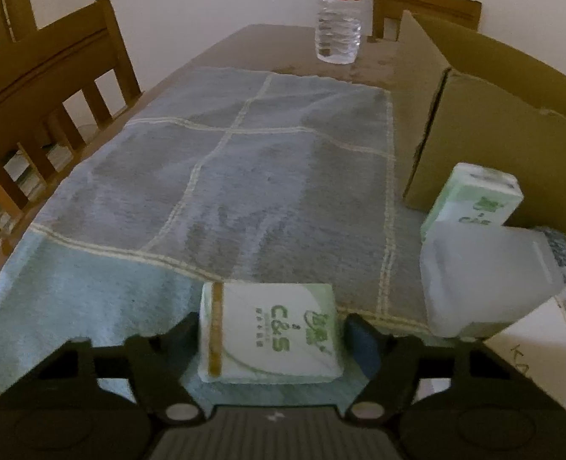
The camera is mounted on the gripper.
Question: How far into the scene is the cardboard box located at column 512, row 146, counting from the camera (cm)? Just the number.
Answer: 14.3

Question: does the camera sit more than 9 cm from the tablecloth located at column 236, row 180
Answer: Yep.

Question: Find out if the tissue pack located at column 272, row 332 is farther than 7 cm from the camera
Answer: Yep.

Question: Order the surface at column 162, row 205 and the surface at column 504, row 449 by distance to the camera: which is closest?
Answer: surface at column 504, row 449

